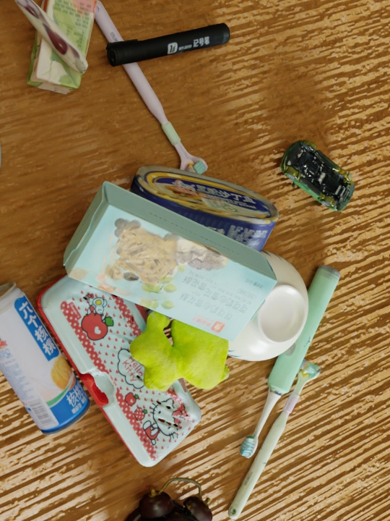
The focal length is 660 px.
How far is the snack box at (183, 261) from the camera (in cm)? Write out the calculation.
Opposite edges: (80, 225), (259, 309)
Real size across the line of sight ≈ 17.2 cm
Size in the image = √((259 − 80)² + (309 − 225)²) = 198 px
Distance from the camera = focal length × real size ÷ size in the image = 660 × 17.2 ÷ 198 = 57.3 cm
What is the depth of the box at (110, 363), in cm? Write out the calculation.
Opposite edges: (64, 276), (174, 449)
Real size across the line of sight ≈ 19.2 cm
Size in the image = √((174 − 64)² + (449 − 276)²) = 205 px
Distance from the camera = focal length × real size ÷ size in the image = 660 × 19.2 ÷ 205 = 61.8 cm
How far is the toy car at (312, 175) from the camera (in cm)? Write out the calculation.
Opposite edges: (286, 150), (349, 202)
Real size across the line of sight ≈ 8.6 cm
Size in the image = √((349 − 286)² + (202 − 150)²) = 82 px
Distance from the camera = focal length × real size ÷ size in the image = 660 × 8.6 ÷ 82 = 69.2 cm
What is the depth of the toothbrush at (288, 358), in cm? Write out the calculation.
Opposite edges: (332, 267), (246, 458)
Real size across the line of sight ≈ 22.6 cm
Size in the image = √((332 − 246)² + (458 − 267)²) = 209 px
Distance from the camera = focal length × real size ÷ size in the image = 660 × 22.6 ÷ 209 = 71.4 cm
